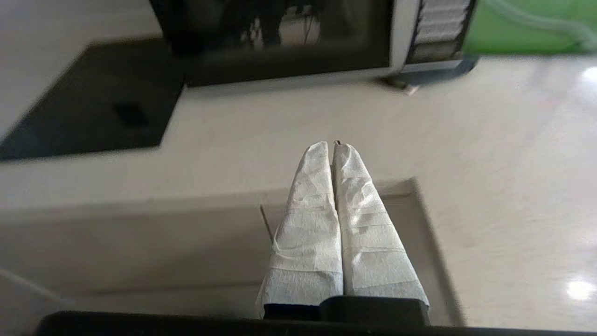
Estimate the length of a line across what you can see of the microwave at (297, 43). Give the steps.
Real span ≈ 49.0 cm
Edge pixels: (167, 43), (462, 43)
Span in the image = 462 − 167 = 295 px
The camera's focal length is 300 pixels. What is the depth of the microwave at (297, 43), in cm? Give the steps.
Depth = focal length × real span / span in the image = 300 × 49.0 / 295 = 49.8 cm
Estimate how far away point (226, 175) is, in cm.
44.3
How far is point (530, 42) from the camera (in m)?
0.554
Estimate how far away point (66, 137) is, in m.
0.540
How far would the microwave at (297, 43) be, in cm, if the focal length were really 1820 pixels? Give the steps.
Depth = focal length × real span / span in the image = 1820 × 49.0 / 295 = 302.3 cm
